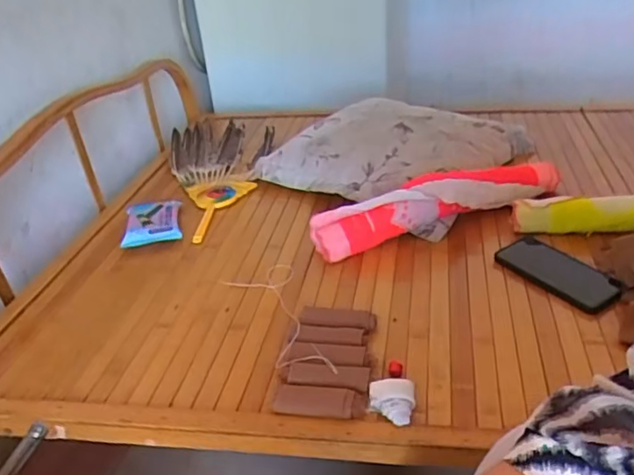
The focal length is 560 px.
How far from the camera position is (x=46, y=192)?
100.3 cm

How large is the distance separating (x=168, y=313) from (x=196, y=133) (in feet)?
1.862

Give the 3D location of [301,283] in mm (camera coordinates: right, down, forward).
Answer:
(-22, 67, 819)

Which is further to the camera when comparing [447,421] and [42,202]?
[42,202]

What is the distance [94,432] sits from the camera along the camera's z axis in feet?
2.071

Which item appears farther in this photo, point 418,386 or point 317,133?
point 317,133

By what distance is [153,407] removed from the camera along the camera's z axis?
63.6 centimetres

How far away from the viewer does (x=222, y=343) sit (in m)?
0.720

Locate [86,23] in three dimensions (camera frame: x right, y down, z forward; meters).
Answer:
(-0.445, -0.415, 1.111)

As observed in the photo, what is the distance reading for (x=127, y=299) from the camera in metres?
0.805

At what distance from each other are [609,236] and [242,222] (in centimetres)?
59.3

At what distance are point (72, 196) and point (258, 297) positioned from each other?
0.482 metres

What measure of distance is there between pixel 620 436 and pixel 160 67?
117.2cm

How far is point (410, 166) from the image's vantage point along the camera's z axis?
0.957 metres

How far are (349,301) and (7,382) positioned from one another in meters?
0.434

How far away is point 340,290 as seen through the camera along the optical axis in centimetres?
80.6

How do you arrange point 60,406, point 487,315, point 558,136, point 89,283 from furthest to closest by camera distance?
1. point 558,136
2. point 89,283
3. point 487,315
4. point 60,406

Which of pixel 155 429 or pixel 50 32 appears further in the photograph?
pixel 50 32

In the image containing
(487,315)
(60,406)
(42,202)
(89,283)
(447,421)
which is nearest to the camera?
(447,421)

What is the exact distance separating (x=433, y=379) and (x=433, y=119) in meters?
0.585

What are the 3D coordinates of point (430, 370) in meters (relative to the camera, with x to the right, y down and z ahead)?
(0.133, 0.154, 0.649)

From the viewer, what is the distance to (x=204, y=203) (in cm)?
102.1

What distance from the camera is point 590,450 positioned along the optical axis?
285 mm
